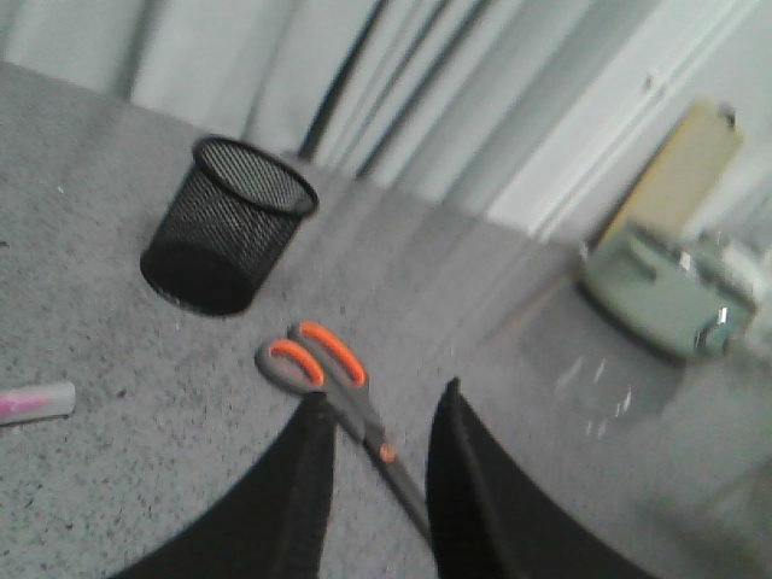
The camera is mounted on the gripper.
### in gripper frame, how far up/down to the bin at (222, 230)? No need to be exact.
down by 4 cm

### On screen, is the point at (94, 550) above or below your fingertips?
below

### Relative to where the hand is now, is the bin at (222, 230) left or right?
left

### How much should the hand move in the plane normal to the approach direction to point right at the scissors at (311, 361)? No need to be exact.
left by 5 cm, down by 13 cm

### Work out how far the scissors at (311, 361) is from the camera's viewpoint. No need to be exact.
~41 cm

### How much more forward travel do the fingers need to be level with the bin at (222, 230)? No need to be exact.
~27 cm

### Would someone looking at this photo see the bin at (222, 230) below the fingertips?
no

